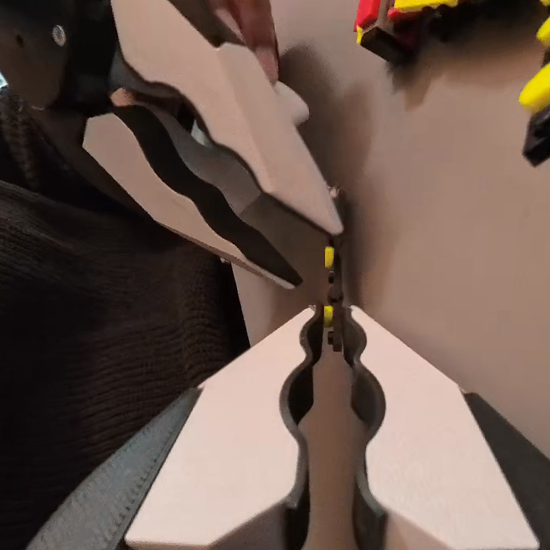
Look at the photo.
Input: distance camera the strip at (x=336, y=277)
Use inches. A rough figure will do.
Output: 6 in
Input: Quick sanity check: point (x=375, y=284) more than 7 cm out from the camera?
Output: Yes
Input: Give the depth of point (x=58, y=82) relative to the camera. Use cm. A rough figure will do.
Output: 18 cm
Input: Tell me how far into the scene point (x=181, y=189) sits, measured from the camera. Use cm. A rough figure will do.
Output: 18 cm
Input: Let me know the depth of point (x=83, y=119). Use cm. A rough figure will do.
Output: 19 cm
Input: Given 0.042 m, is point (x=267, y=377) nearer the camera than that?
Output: No
